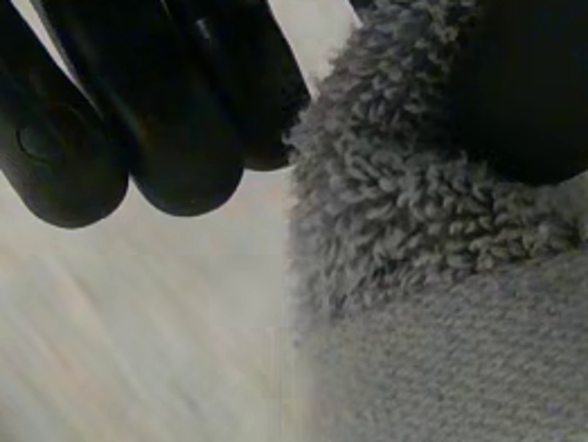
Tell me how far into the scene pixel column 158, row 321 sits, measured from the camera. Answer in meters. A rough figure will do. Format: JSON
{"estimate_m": 0.56}
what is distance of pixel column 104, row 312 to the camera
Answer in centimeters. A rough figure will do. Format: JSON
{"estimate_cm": 57}
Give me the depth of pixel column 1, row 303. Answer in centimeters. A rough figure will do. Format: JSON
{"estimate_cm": 58}
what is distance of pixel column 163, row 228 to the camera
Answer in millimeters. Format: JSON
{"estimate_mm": 563}
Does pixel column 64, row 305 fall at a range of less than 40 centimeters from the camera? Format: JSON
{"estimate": false}
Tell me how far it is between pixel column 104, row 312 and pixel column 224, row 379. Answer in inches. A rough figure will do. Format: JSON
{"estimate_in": 4}
